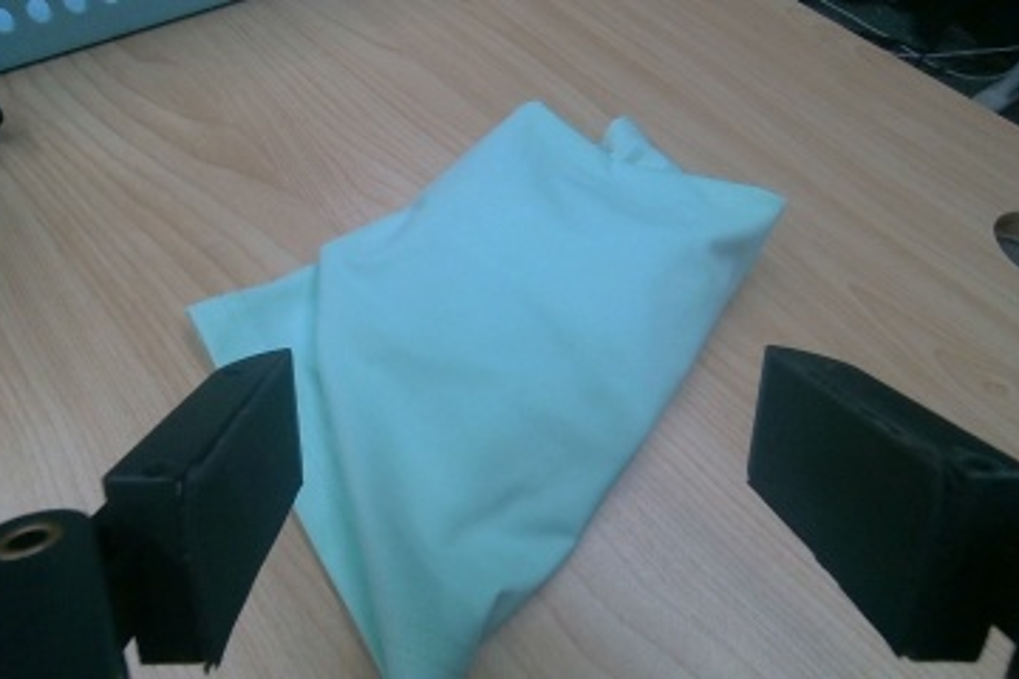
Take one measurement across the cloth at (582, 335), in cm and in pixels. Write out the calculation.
Real size ≈ 19.0 cm
Edge pixels: (298, 508), (777, 217)
Size in pixels = √((777 − 298)² + (508 − 217)²) = 560 px
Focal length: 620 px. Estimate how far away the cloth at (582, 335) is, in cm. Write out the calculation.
Depth = focal length × real size / size in pixels = 620 × 19.0 / 560 = 21.0 cm
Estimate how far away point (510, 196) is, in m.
0.223
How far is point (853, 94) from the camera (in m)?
0.333
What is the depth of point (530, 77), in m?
0.309
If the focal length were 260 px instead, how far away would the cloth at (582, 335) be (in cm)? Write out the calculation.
Depth = focal length × real size / size in pixels = 260 × 19.0 / 560 = 8.8 cm
